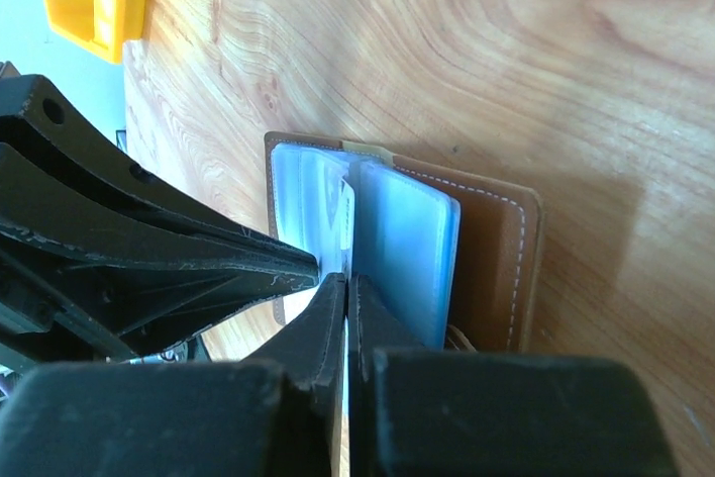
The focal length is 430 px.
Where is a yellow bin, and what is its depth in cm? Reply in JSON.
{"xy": [96, 17], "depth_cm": 39.5}
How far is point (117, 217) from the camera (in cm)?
13.4
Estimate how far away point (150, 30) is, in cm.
41.0
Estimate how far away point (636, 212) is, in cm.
9.0
